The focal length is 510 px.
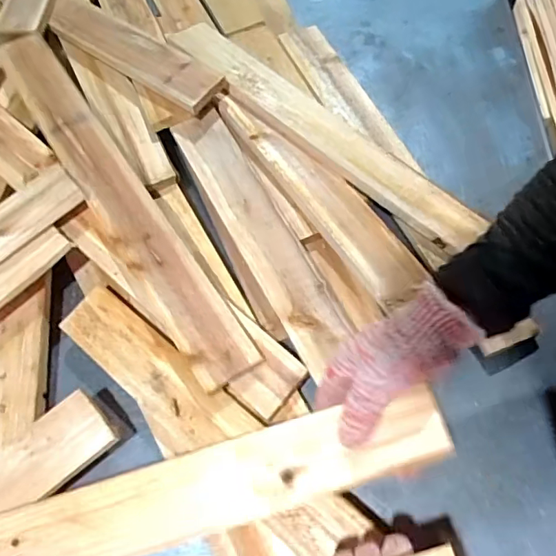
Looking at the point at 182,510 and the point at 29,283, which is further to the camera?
the point at 29,283

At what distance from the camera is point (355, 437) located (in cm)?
38.3

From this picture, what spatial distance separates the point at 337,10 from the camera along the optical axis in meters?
0.75

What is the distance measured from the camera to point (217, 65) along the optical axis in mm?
625

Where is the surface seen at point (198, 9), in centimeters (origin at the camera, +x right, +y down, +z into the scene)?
(-11.7, -39.4, 74.1)

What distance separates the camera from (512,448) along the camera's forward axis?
47.1cm

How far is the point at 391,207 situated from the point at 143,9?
43.6 centimetres

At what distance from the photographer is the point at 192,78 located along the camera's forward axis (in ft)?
1.96

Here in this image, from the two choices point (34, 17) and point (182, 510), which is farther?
point (34, 17)

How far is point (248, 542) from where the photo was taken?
0.44 metres

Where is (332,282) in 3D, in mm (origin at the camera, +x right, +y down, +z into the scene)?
(58, 4, 550)

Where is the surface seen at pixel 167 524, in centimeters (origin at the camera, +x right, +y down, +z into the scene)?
(-8.2, 18.3, 38.9)

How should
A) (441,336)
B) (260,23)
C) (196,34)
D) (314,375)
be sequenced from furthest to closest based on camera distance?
(260,23), (196,34), (314,375), (441,336)

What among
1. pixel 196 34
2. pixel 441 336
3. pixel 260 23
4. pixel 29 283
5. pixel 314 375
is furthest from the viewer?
pixel 260 23

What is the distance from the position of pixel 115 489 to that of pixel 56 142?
0.37m

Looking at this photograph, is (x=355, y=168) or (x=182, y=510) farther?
(x=355, y=168)

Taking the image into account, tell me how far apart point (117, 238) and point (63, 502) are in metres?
0.24

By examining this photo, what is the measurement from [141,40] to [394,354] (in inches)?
19.80

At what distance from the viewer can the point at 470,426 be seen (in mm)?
481

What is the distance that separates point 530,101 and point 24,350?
2.180ft

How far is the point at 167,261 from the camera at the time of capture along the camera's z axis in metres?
0.51

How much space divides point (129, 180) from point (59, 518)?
0.33m

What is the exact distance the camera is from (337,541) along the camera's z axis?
42.1cm
